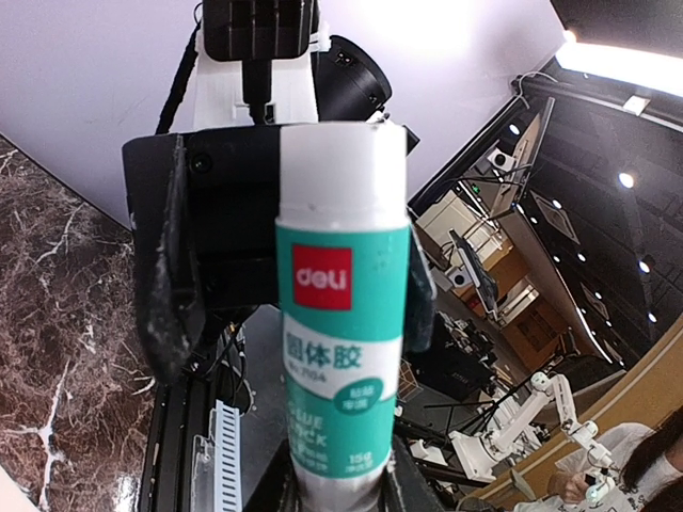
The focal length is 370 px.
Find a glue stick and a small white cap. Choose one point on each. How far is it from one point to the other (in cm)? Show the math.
Glue stick: pixel (343, 221), depth: about 5.4 cm
Small white cap: pixel (343, 170), depth: about 5.2 cm
Difference across the image: about 0.7 cm
Depth difference = 5.4 - 5.2 = 0.2 cm
Distance = sqrt(difference across the image^2 + depth difference^2) = sqrt(0.7^2 + 0.2^2) = 0.7 cm
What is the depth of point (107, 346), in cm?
39.5
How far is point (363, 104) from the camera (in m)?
0.201
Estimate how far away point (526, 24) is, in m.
0.580
